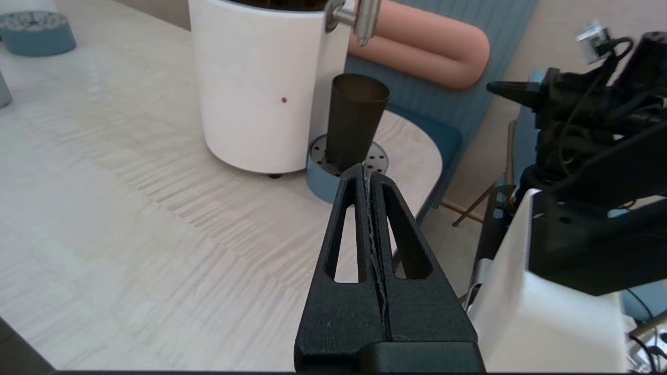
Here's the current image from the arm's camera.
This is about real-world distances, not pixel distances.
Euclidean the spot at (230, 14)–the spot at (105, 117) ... 35.9cm
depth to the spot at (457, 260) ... 143.3cm
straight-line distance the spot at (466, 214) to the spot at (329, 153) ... 123.6cm
